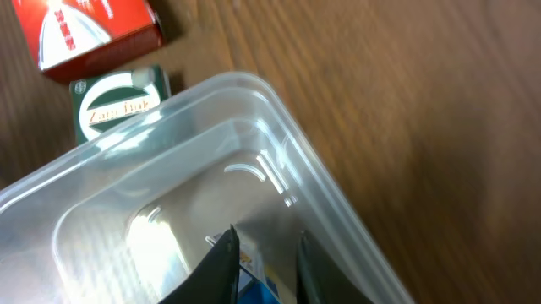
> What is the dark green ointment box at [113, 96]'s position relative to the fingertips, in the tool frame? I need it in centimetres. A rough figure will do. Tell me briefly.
11cm left, 3cm up and 11cm forward to reach the dark green ointment box at [113, 96].
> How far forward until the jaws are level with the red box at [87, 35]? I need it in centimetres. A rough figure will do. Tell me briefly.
14cm ahead.
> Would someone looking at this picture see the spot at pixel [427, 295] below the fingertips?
Yes.
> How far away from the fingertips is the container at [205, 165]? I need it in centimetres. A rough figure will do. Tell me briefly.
The container at [205, 165] is 12cm away.
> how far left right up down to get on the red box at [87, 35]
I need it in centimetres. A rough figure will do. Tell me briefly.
13cm left and 7cm up, then it's aligned.
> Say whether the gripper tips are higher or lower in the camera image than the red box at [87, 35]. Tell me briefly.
In the camera image, the gripper tips appear lower than the red box at [87, 35].
